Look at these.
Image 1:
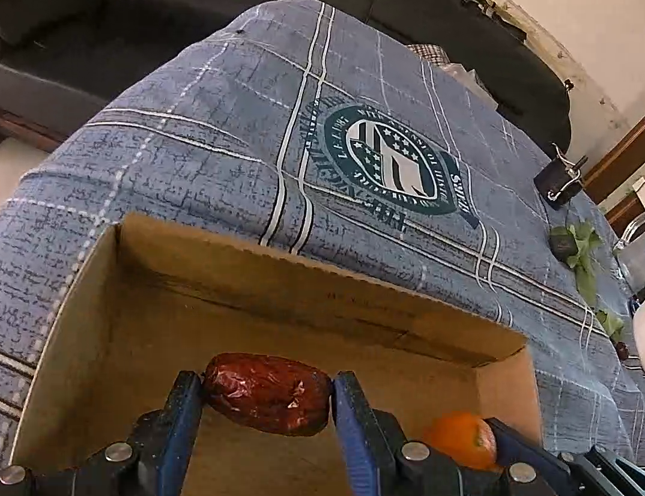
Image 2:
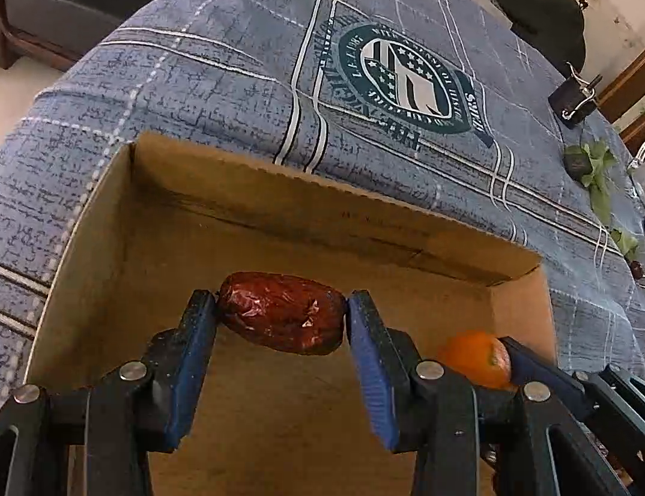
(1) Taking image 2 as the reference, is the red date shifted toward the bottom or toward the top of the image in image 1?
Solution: Toward the bottom
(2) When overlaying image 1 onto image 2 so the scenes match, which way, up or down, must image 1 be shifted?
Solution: Up
